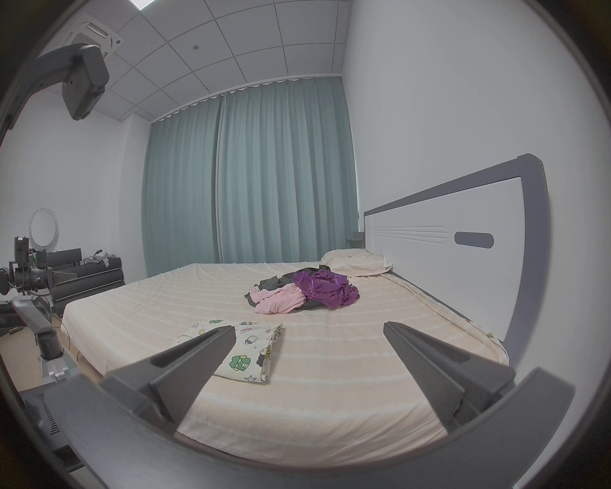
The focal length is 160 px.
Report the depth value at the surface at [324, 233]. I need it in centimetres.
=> Looking through the camera, the surface at [324, 233] is about 193.1 cm away.
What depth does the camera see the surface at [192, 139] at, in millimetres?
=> Relative to the camera, the surface at [192, 139] sits at a depth of 1865 mm.
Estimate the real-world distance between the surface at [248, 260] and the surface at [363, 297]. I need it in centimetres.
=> A straight line from the surface at [248, 260] to the surface at [363, 297] would be 159.0 cm long.
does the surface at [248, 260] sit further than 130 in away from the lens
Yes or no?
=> No
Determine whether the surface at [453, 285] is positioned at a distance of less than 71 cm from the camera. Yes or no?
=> Yes
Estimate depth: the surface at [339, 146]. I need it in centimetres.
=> Measured from the camera, the surface at [339, 146] is 181.5 cm away.
